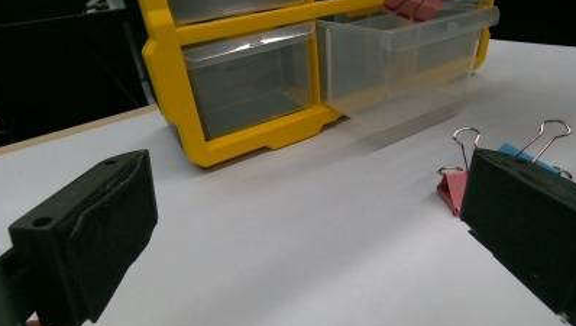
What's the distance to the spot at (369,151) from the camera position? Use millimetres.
285 mm
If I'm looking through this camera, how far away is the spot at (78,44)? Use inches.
42.4 in
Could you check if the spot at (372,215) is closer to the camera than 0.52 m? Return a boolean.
true
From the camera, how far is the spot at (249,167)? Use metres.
0.283 m
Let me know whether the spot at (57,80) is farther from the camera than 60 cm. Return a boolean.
true
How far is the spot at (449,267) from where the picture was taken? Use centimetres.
17.4 cm
